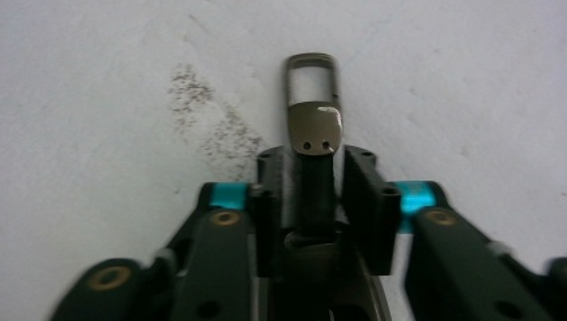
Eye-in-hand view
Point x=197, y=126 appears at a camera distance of 12 centimetres.
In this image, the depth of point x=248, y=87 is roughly 12 centimetres.
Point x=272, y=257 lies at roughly 8 centimetres from the camera.
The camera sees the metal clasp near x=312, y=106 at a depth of 9 centimetres.
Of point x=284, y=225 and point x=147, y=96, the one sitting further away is point x=147, y=96.
